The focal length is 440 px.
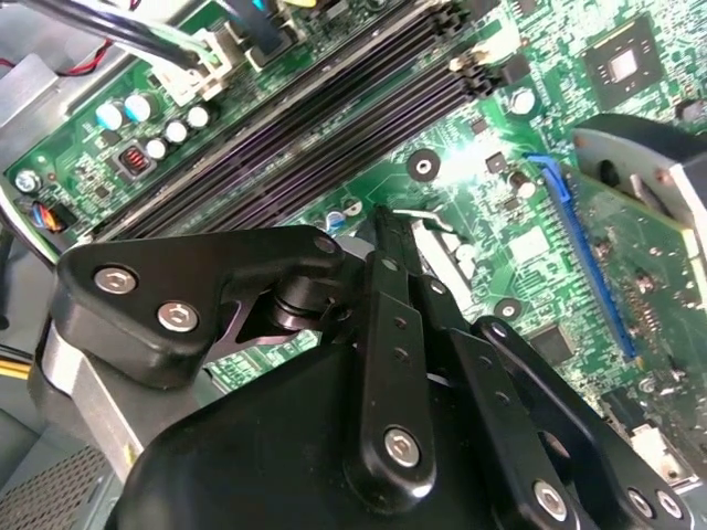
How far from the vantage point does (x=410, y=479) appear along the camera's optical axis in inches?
2.37

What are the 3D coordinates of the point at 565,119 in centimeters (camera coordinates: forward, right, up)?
(15.1, 7.4, 5.0)

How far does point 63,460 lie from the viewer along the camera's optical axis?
0.569 ft

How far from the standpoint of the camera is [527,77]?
0.474 feet

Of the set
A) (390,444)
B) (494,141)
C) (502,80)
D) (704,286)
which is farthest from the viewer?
(494,141)

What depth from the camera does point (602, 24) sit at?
5.43 inches

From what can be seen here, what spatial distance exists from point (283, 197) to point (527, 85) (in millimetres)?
91

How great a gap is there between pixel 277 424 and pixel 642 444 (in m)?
0.197

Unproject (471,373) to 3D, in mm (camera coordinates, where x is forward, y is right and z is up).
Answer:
(89, 24, -23)

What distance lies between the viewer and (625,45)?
0.462 feet

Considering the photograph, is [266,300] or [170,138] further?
[170,138]

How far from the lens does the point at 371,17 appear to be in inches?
5.19

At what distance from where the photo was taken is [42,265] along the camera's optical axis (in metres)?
0.181

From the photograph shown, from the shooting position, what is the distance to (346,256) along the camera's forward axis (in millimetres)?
125

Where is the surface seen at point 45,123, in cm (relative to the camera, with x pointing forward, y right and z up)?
(15.2, -10.8, 4.9)

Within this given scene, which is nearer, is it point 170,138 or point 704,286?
point 704,286

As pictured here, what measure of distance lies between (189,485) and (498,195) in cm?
14.3

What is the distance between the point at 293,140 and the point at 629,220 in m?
0.103

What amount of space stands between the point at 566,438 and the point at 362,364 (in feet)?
0.178

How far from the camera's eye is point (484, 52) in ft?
0.411

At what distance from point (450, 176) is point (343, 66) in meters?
0.055

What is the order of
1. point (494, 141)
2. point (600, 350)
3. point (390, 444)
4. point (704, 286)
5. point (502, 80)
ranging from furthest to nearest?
point (600, 350) > point (494, 141) > point (502, 80) > point (704, 286) > point (390, 444)

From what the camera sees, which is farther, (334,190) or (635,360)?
(635,360)
